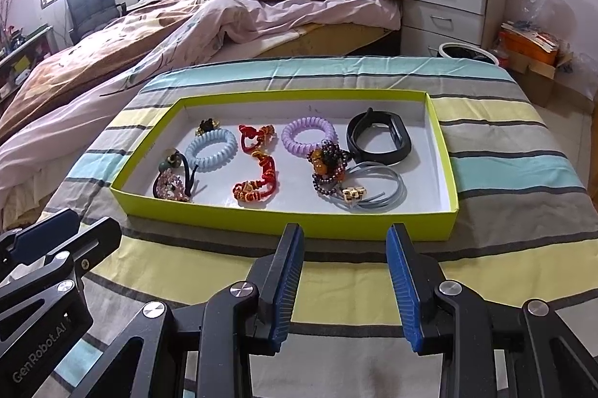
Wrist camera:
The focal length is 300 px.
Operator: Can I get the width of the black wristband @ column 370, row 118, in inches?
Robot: Around 2.3in across.
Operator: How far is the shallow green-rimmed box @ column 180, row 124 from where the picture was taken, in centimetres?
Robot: Around 30.8cm.
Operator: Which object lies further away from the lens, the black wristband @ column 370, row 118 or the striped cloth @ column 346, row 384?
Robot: The black wristband is deeper.
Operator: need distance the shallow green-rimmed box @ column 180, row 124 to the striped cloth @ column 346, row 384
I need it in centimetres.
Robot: 30.9cm or so.
